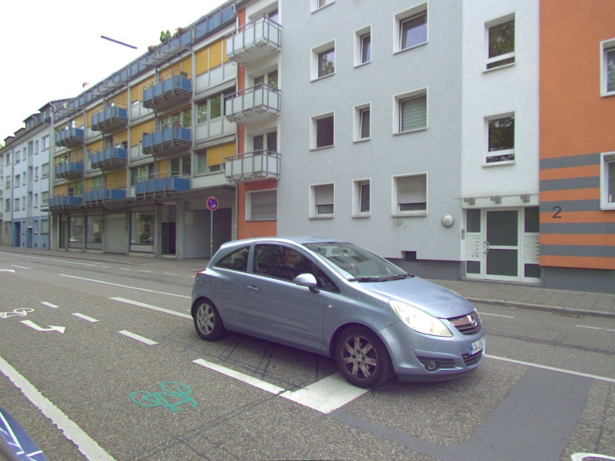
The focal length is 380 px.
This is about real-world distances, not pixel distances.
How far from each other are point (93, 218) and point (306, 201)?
968 inches

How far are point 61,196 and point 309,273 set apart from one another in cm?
3866

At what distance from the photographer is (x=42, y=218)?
39105 millimetres

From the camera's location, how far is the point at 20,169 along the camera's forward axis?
45.1 metres

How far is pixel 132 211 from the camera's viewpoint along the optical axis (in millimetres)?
26209

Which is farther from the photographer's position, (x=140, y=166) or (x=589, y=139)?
(x=140, y=166)

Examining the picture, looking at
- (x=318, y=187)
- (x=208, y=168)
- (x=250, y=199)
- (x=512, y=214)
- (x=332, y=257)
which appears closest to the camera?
(x=332, y=257)

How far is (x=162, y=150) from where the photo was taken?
22.7 metres

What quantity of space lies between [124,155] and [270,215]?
15076 mm

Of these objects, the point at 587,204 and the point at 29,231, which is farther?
the point at 29,231

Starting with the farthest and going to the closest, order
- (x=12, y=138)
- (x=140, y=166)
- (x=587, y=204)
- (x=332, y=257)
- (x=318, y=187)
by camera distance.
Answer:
(x=12, y=138)
(x=140, y=166)
(x=318, y=187)
(x=587, y=204)
(x=332, y=257)

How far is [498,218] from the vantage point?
11414 mm

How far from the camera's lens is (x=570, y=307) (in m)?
7.88

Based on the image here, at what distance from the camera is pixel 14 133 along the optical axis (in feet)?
169

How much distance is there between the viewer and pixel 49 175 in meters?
37.6

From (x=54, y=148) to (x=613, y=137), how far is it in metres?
42.9

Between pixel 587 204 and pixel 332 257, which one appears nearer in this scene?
pixel 332 257

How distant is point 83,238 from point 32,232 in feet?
48.6

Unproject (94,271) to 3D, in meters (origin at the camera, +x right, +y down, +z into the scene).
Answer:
(-8.51, 1.61, 15.35)

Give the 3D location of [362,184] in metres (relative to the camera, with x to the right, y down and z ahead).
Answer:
(2.10, -1.71, 14.61)

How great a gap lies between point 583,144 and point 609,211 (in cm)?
174

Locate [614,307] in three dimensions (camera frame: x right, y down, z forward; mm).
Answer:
(6175, 1502, 7712)

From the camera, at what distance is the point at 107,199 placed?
25907mm
